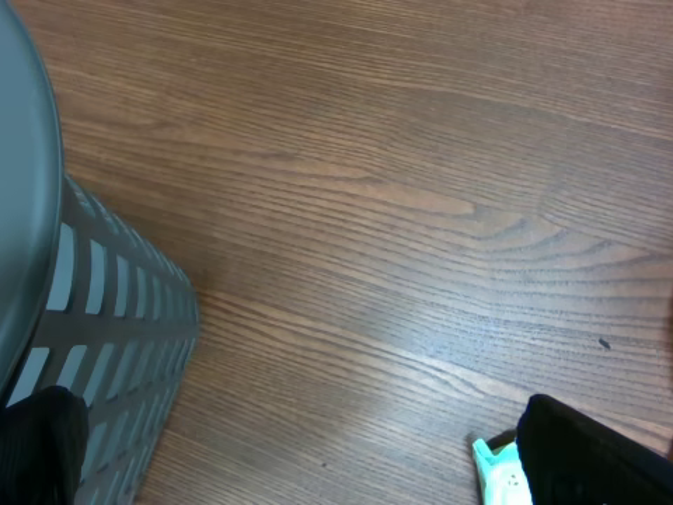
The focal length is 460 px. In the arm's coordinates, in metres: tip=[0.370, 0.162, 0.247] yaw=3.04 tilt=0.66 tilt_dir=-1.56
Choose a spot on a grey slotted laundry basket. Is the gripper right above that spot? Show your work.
Grey slotted laundry basket: pixel (18, 296)
Going straight down, the gripper lands at: (327, 366)
Offset right in the picture ≈ -0.049 m
Offset up in the picture ≈ 0.022 m
Picture right, in the arm's axes = (cos(yaw), sin(yaw)) = (cos(3.04), sin(3.04)) = (-0.995, 0.101)
Picture up, in the arm's axes = (-sin(yaw), cos(yaw)) = (-0.101, -0.995)
Move = offset right * picture right + offset up * picture up = -0.049 * (-0.995, 0.101) + 0.022 * (-0.101, -0.995) = (0.047, -0.027) m
Target = tip + move = (0.370, 0.162) + (0.047, -0.027) = (0.417, 0.135) m
Length of the move = sqrt(0.047^2 + (-0.027)^2) = 0.054 m
Lined up (within 0.02 m)? 0.054 >= 0.02, so no
